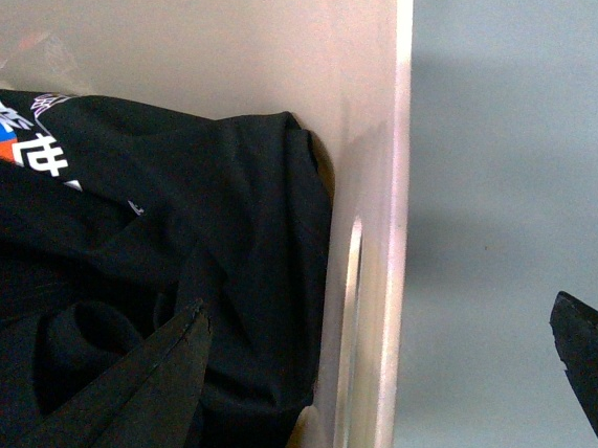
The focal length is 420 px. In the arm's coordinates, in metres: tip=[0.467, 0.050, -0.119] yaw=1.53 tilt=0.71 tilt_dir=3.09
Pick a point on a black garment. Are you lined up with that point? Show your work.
Black garment: at (194, 207)
Spot straight below the gripper: (368, 306)
Gap right in the image ~ -0.079 m
Gap up in the image ~ 0.045 m
Image right, in the arm's axes = (cos(yaw), sin(yaw)) = (cos(1.53), sin(1.53)) = (0.041, 0.999)
Image up, in the arm's axes = (-sin(yaw), cos(yaw)) = (-0.999, 0.041)
Move = gap right * image right + gap up * image up = -0.079 * (0.041, 0.999) + 0.045 * (-0.999, 0.041) = (-0.048, -0.077) m
Goal = tip + move = (0.467, 0.050) + (-0.048, -0.077) = (0.419, -0.027) m
Length of the move = sqrt((-0.048)**2 + (-0.077)**2) = 0.091 m
Lined up (within 0.02 m)? 0.091 >= 0.02, so no
